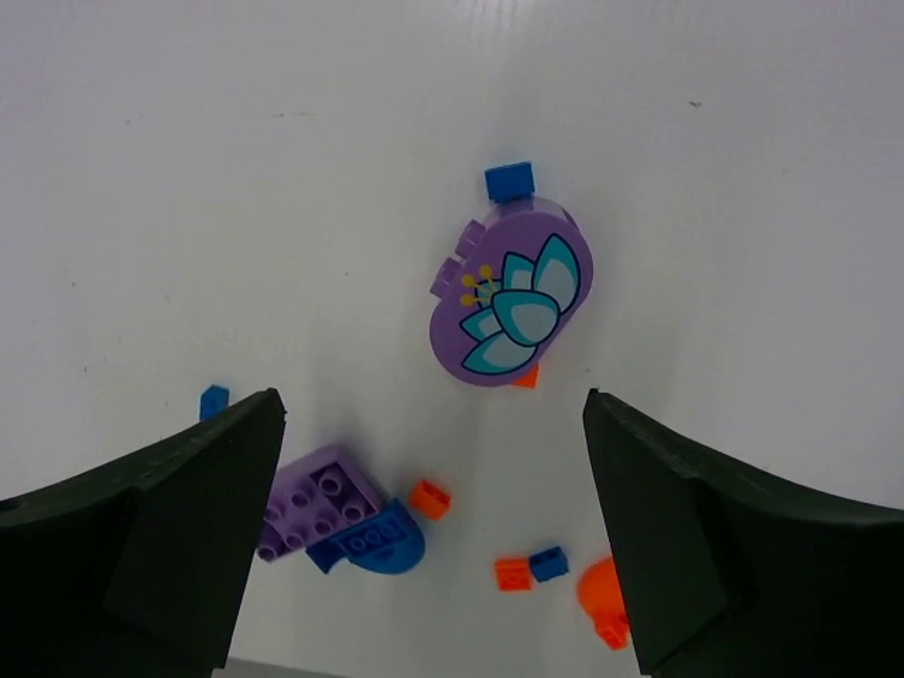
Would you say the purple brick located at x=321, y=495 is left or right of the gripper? Left
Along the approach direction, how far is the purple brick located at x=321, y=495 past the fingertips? Roughly 1.8 cm
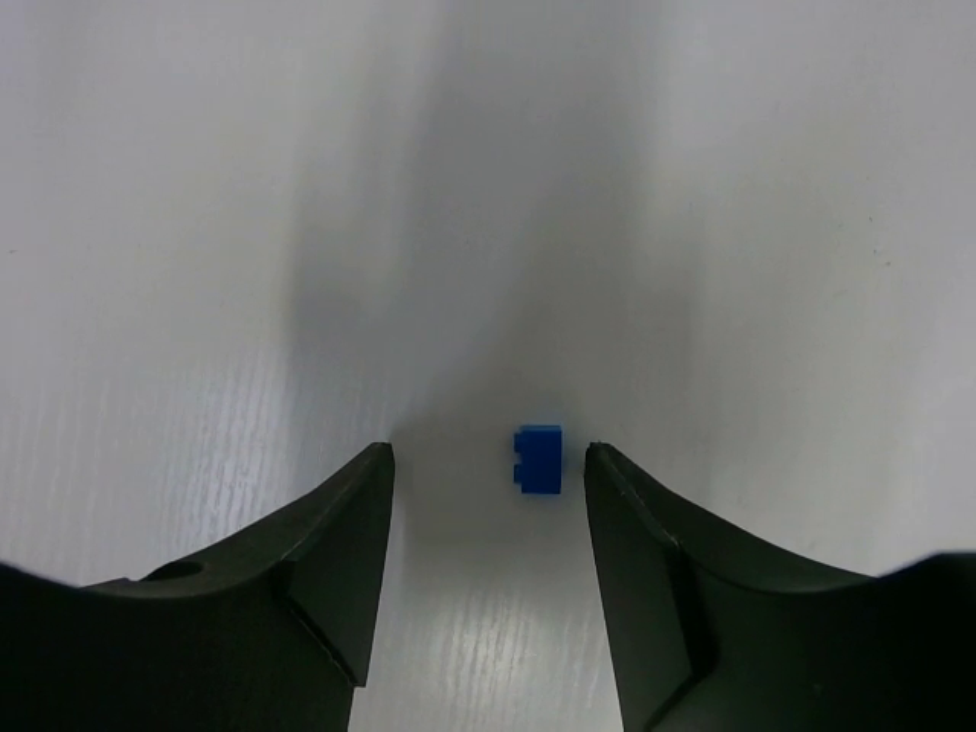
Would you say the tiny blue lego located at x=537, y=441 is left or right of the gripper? Right
